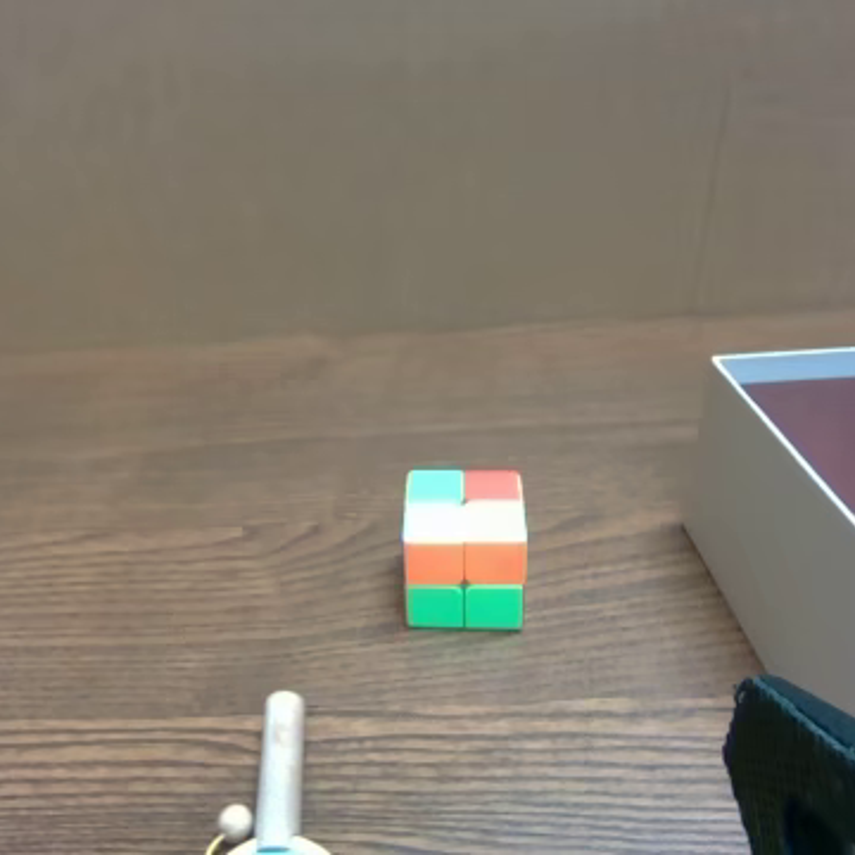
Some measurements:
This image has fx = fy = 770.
### Let me know the depth of the colour cube at <464, 507>. Use m.
0.321

### Give the horizontal offset in the image from the fingertips to the colour cube at <464, 507>. Use m. Use signs: + is right.
+0.043

